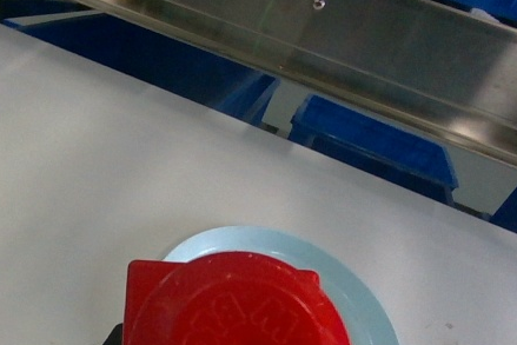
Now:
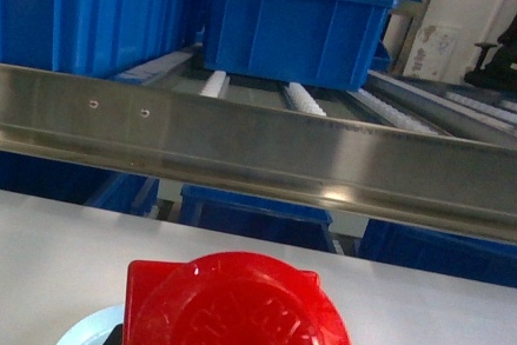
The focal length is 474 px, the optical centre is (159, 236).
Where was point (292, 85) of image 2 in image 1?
[475, 11]
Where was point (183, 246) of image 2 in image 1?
[310, 175]
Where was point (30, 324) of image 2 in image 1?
[138, 224]
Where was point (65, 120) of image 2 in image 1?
out of view
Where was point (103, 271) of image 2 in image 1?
[222, 184]
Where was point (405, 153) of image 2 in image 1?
out of view
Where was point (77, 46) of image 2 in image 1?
out of view
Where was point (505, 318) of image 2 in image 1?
out of view
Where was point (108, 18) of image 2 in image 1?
out of view
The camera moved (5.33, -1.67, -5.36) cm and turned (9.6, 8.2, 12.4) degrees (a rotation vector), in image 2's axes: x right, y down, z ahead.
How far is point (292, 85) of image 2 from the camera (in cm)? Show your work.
Same point in image 1: (475, 11)
Lens distortion: small
Corrected for the turn = (475, 11) rotated by (-9.6, -8.2, -12.4) degrees = (330, 67)
Parallax in x = 330 - 292 = 38 px
Pixels from centre = 330 - 159 = 171 px
Depth = (focal length · move right - pixels from centre · move ahead) / parallax = (474 · 5.33 - 171 · (-5.36)) / 38 = (2526.42 - (-916.56)) / 38 = 3442.98 / 38 = 90.6 cm
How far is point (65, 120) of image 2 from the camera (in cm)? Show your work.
Same point in image 1: out of view, so can't triangulate
Depth ≈ 52.1 cm
